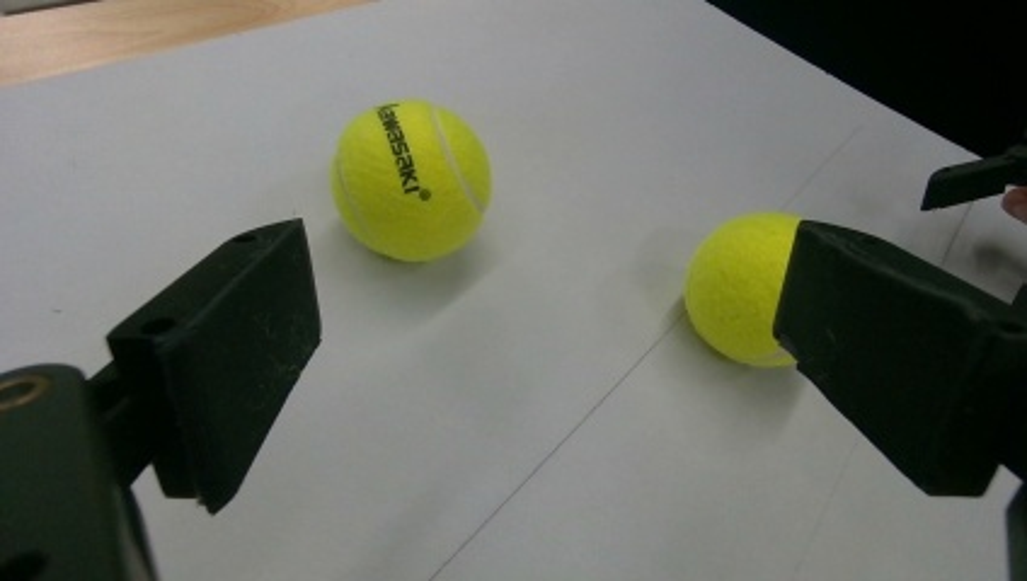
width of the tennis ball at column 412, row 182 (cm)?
about 6.1 centimetres
